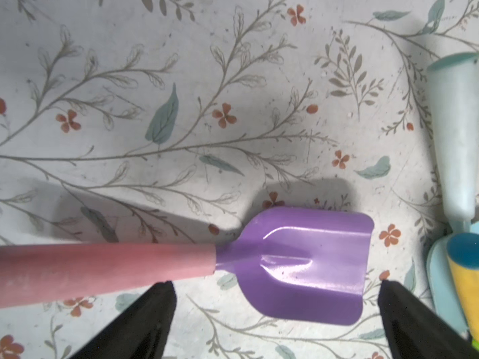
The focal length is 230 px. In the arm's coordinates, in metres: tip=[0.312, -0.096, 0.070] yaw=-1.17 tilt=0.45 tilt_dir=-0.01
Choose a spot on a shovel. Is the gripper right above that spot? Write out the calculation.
Shovel: pixel (297, 257)
Spot straight below the gripper: (258, 244)
Offset right in the picture ~ 0.025 m
Offset up in the picture ~ -0.008 m
Picture right, in the arm's axes = (cos(yaw), sin(yaw)) = (cos(-1.17), sin(-1.17)) = (0.390, -0.921)
Picture up, in the arm's axes = (-sin(yaw), cos(yaw)) = (0.921, 0.390)
Move = offset right * picture right + offset up * picture up = 0.025 * (0.390, -0.921) + (-0.008) * (0.921, 0.390) = (0.002, -0.026) m
Target = tip + move = (0.312, -0.096) + (0.002, -0.026) = (0.314, -0.122) m
Distance to move = sqrt(0.002**2 + (-0.026)**2) = 0.026 m
Lined up (within 0.02 m)? 0.026 >= 0.02, so no
